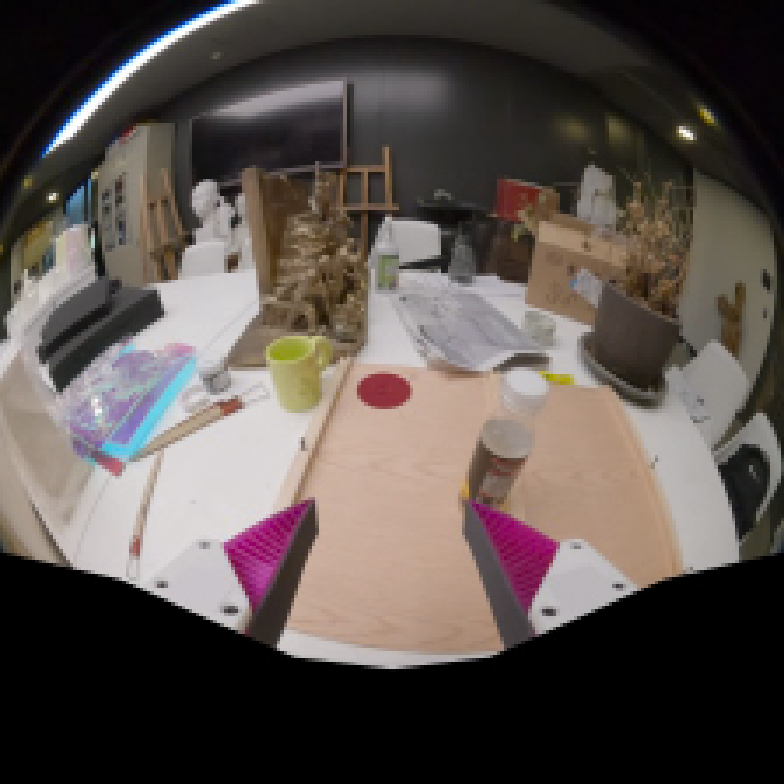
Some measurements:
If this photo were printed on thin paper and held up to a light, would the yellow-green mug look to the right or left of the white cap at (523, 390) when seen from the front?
left
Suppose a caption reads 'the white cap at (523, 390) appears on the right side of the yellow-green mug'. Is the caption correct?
yes
